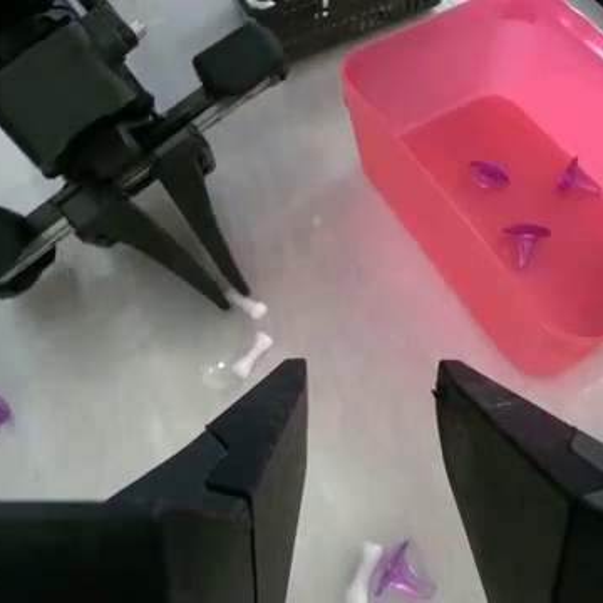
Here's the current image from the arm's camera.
If the tiny purple trinket located at [397, 577] and the white bone located at [263, 342] traded places in a tray, with the tiny purple trinket located at [397, 577] moving to where the white bone located at [263, 342] is, which way in the image would the tiny purple trinket located at [397, 577] move, left or right?
=> Left.
If the picture were mirrored horizontally, on which side of the tiny purple trinket located at [397, 577] would the small purple trinket located at [528, 233] show up, left or right?
=> Left.
Suppose the small purple trinket located at [528, 233] stays put and the white bone located at [263, 342] is blown away from it. Would the white bone located at [263, 342] drift to the right in the photo?
=> No.
